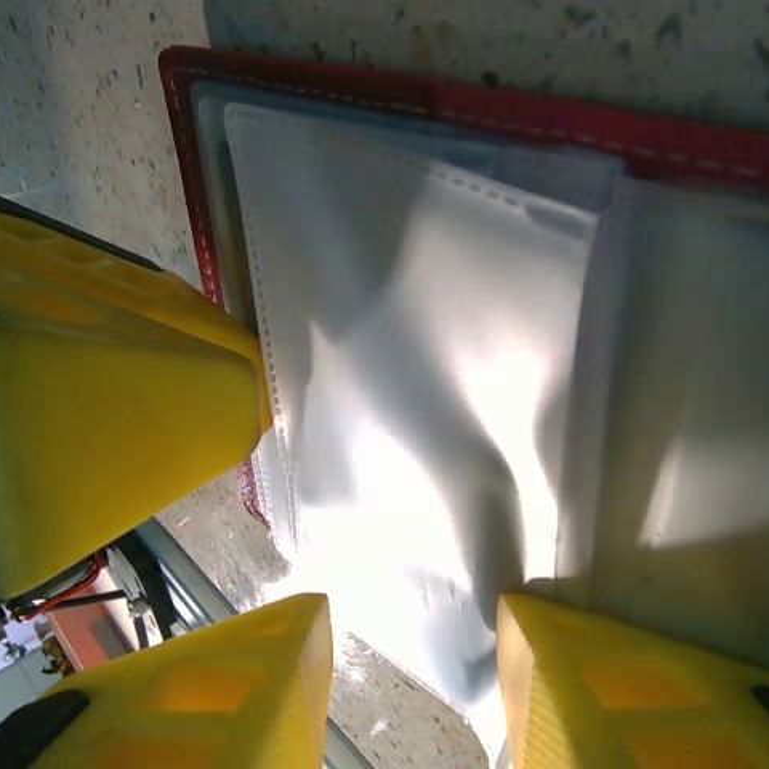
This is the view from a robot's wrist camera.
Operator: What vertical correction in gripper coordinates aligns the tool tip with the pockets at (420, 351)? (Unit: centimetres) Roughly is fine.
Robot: up by 4cm
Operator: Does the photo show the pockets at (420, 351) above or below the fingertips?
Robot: above
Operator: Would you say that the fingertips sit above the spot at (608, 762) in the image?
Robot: yes
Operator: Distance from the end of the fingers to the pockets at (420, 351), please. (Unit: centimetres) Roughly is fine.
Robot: 4cm
